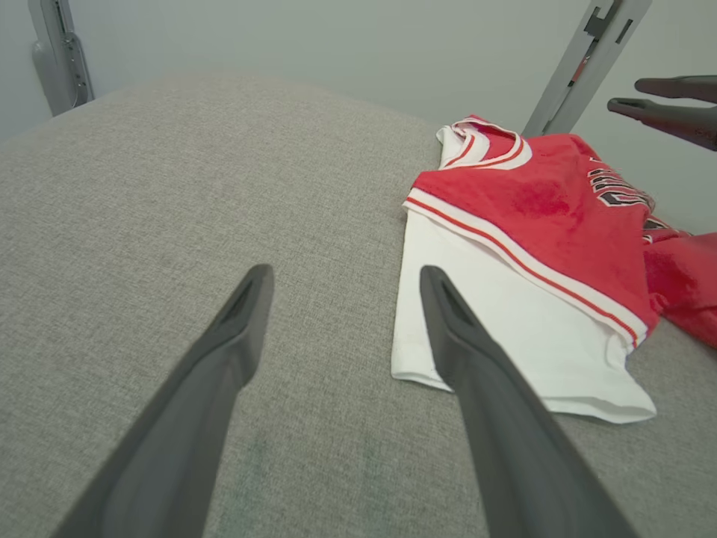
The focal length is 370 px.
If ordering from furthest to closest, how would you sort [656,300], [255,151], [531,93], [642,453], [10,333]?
[531,93] > [255,151] > [656,300] > [642,453] > [10,333]

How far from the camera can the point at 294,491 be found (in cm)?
14.6

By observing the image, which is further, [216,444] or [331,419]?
[331,419]

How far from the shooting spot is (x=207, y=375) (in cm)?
6.9

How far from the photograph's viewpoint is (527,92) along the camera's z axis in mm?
632

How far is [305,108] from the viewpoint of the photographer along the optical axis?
0.363 meters

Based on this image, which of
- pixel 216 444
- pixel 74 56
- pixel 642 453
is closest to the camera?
pixel 216 444

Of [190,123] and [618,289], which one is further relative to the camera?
[190,123]

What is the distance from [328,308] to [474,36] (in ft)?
1.989

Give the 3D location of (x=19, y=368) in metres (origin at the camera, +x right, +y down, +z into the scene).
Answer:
(-0.154, 0.045, 0.151)

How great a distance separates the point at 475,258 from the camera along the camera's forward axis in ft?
0.781

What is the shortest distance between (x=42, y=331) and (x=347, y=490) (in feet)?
0.524

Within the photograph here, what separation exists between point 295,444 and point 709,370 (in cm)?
24.8

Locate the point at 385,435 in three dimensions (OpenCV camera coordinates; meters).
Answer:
(0.012, 0.074, 0.164)

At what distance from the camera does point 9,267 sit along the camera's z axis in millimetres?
178

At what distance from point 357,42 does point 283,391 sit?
26.08 inches

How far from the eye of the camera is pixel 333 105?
38.2cm

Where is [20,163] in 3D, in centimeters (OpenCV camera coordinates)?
(-24.2, -7.6, 23.3)

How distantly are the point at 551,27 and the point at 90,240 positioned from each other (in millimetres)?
694

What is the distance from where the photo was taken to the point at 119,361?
0.161 metres

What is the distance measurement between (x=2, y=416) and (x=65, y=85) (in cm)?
86.3

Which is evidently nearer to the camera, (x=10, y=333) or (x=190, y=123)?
(x=10, y=333)

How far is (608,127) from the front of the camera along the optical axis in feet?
2.109
